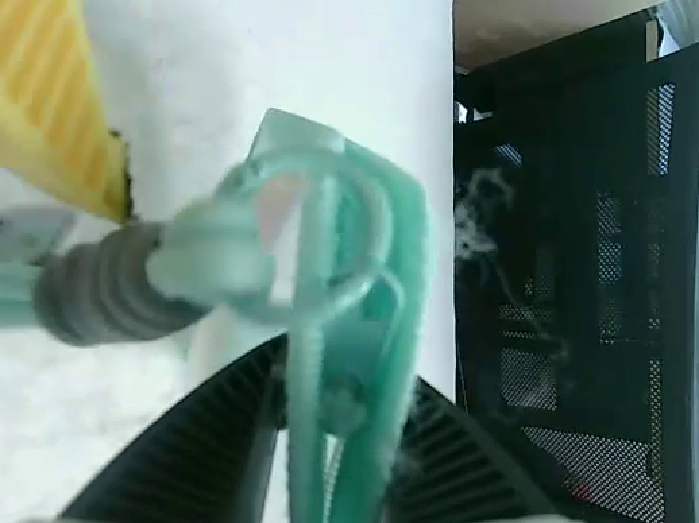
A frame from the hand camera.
Question: What's the distance from my viewpoint to the surface at x=328, y=372?
Answer: 109 mm

Question: Give the depth of the pouch at x=346, y=263 relative to the camera.
Answer: 112 mm

Question: How distant is the surface at x=440, y=485 from the pouch at x=346, y=263?
Answer: 42 mm

Question: Need to know if the surface at x=582, y=499 is further from the camera than the surface at x=317, y=440.
Answer: yes

Question: How far is it from the surface at x=209, y=483 over to the surface at x=317, y=440?
Answer: 21 mm

Question: Which is closer: the surface at x=440, y=485, the surface at x=653, y=243?
Answer: the surface at x=440, y=485

Question: Estimate the real-world distance between the surface at x=653, y=243 and the surface at x=582, y=499.
Answer: 252 mm

